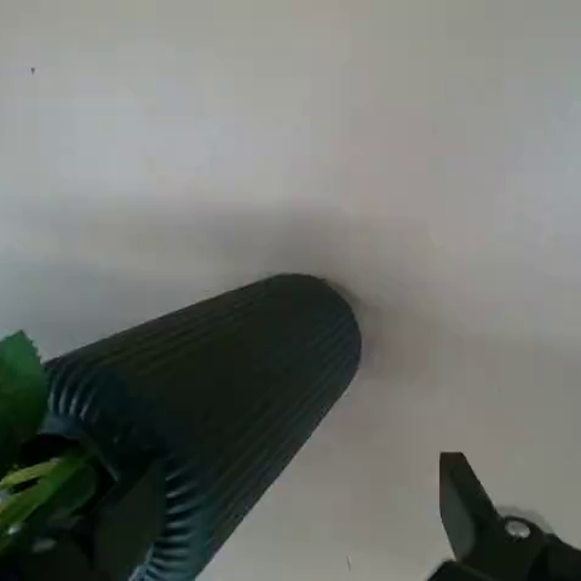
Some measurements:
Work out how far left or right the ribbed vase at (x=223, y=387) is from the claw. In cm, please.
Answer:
3.2 centimeters to the left
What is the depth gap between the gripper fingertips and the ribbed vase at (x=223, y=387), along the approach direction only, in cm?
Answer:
approximately 2.1 centimeters
